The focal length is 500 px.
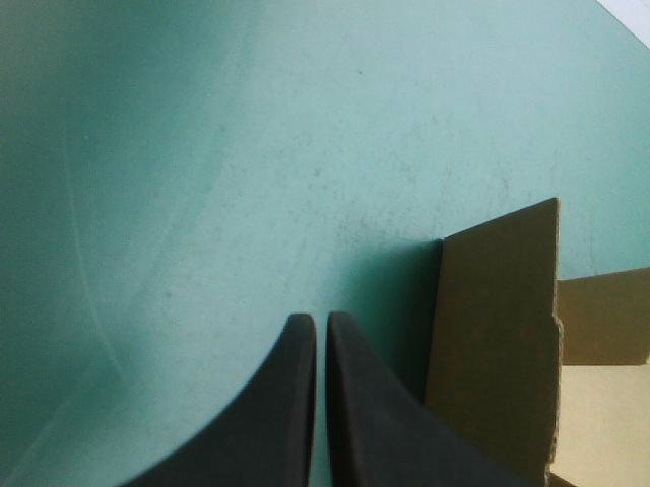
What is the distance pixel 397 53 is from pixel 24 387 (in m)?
0.317

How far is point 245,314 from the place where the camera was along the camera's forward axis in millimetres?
277

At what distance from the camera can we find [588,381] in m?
0.387

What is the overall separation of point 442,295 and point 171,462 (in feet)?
0.948

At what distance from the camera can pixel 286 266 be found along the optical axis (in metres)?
0.296

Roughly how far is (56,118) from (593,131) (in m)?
0.457

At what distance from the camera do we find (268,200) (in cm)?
30.0

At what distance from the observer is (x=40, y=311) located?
0.757ft

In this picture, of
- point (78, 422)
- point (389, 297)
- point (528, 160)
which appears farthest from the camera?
point (528, 160)

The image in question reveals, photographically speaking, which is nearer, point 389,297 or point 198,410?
point 198,410

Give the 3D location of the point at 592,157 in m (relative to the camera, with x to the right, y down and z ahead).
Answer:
(0.253, -0.057, 0.473)

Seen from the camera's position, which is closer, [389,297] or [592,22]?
[389,297]

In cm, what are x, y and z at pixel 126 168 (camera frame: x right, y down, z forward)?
(-10.2, -2.6, 26.4)

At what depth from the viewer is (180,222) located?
0.271 metres

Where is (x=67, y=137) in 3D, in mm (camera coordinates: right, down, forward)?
(-127, -41, 254)

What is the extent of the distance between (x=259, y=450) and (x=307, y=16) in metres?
0.330

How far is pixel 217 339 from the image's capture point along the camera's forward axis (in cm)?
26.6

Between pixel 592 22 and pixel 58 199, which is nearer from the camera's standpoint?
pixel 58 199

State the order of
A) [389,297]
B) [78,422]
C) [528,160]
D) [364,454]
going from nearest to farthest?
[364,454] < [78,422] < [389,297] < [528,160]

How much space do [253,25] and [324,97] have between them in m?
0.064

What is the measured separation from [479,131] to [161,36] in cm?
25.0

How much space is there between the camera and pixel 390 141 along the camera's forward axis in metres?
0.358

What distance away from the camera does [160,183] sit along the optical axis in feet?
0.890
